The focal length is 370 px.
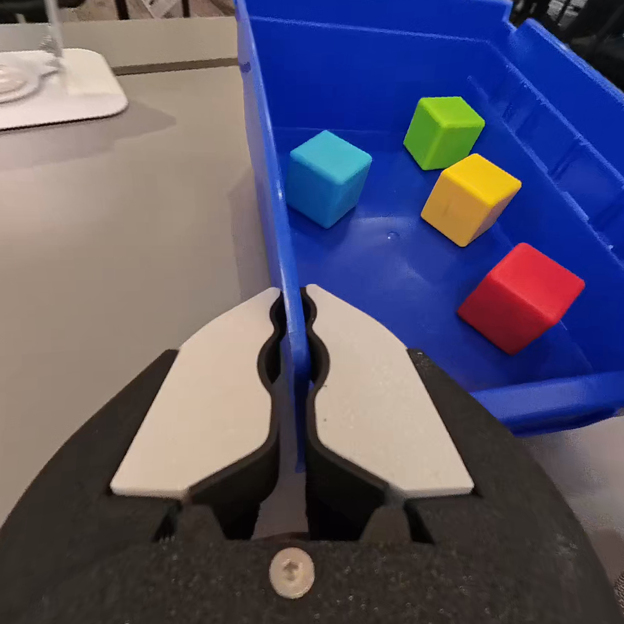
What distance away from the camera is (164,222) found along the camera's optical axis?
10.89 inches

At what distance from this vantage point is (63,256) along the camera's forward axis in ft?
0.799

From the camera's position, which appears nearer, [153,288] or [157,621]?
[157,621]

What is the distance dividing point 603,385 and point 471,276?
11.8 centimetres

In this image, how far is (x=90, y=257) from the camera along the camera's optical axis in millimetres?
246

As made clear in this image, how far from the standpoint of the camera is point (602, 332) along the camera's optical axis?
221 millimetres

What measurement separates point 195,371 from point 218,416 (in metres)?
0.016

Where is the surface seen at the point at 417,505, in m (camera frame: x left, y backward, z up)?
(-0.017, -0.062, -0.032)

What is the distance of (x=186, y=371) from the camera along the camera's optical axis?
0.086 meters

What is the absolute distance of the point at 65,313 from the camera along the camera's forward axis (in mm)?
217

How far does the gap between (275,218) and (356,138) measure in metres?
0.240

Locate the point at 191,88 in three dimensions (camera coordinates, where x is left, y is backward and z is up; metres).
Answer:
(0.139, -0.416, 0.253)

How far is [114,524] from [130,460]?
11 millimetres

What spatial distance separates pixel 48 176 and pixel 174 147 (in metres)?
0.107

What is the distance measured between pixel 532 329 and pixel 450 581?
0.187 meters

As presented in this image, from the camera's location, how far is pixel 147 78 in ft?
1.374

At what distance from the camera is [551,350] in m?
0.233

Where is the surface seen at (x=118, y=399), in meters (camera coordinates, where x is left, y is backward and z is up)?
(0.043, -0.078, -0.019)

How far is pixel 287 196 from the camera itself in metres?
0.260

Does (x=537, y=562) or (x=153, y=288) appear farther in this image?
(x=153, y=288)
